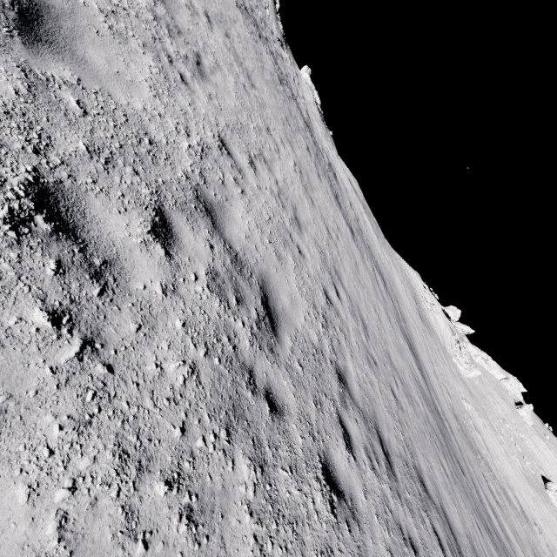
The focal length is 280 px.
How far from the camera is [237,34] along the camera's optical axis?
35.7 ft

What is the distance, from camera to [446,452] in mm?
12523

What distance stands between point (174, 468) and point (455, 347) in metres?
54.3

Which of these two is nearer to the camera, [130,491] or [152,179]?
[130,491]

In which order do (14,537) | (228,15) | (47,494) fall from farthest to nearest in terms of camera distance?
(228,15), (47,494), (14,537)

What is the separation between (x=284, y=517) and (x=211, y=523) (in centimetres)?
93

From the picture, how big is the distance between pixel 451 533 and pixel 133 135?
427 inches

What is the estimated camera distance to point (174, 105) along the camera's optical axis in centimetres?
454

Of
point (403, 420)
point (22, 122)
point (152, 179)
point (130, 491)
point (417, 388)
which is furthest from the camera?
point (417, 388)

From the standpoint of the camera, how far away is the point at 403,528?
469cm

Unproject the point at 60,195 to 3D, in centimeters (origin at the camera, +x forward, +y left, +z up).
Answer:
(217, 170, 65)

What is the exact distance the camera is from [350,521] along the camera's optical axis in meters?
3.44

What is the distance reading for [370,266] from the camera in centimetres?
1638

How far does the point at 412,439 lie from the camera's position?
8016 millimetres

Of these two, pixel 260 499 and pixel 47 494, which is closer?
pixel 47 494

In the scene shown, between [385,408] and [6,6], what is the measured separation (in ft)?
29.8

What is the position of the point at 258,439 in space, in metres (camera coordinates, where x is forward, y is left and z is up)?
(2.78, 0.20, -1.60)

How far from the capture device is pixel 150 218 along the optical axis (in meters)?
2.92

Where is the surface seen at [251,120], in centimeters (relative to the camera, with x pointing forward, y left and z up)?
(792, 78, 449)

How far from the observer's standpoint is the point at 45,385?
1.55 m

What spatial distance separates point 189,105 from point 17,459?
17.7 ft

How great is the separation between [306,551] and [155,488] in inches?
71.8

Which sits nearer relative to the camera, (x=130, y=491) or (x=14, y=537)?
(x=14, y=537)
